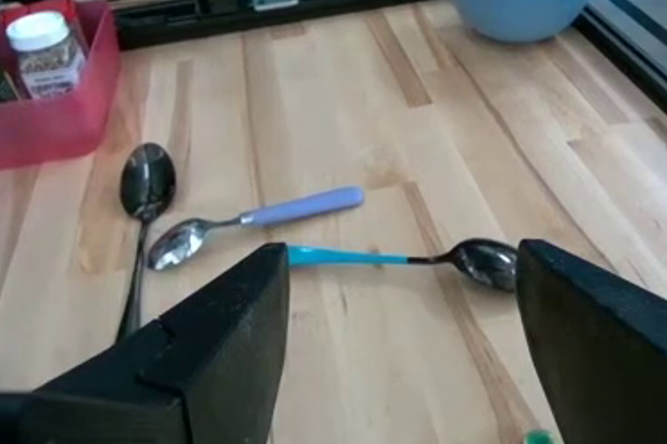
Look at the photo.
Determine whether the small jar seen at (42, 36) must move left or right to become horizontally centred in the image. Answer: Right
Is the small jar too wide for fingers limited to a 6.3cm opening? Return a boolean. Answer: False
